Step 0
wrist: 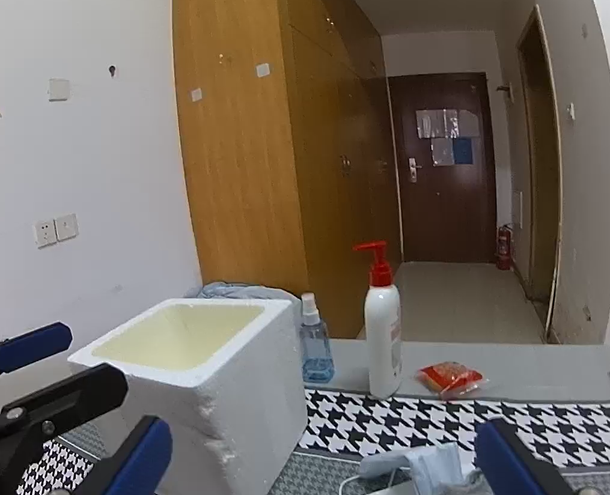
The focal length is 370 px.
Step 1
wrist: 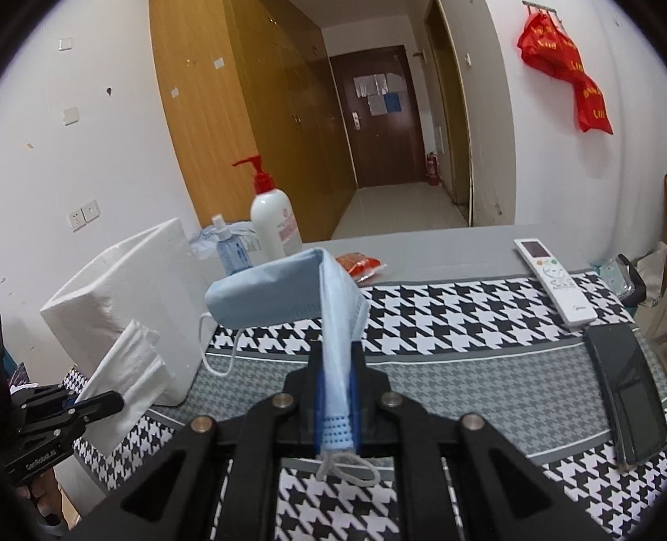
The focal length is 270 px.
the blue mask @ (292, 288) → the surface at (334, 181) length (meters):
2.7
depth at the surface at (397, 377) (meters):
0.2
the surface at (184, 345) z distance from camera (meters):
0.3
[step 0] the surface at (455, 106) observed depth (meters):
3.4
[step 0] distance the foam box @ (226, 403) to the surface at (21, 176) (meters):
1.2
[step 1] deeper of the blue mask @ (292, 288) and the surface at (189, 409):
surface at (189, 409)
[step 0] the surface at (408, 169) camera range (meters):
3.8
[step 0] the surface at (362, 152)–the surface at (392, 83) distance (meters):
1.6
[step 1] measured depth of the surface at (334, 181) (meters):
2.7
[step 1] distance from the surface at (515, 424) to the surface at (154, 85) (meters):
2.0
